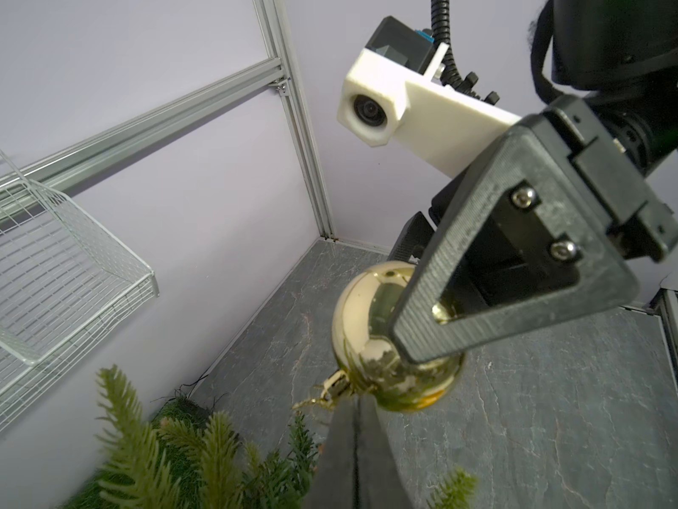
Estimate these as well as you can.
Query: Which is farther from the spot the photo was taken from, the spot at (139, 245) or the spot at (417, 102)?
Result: spot at (139, 245)
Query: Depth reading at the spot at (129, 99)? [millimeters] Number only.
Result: 391
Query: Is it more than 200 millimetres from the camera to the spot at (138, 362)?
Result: Yes.
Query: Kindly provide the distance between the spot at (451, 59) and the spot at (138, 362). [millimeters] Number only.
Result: 565
